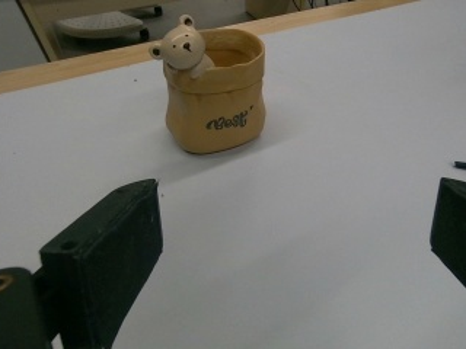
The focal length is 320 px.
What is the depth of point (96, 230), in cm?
6.7
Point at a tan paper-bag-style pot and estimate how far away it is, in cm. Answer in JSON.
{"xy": [214, 105], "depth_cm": 23.2}
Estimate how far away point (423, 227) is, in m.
0.22
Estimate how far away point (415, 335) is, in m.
0.17
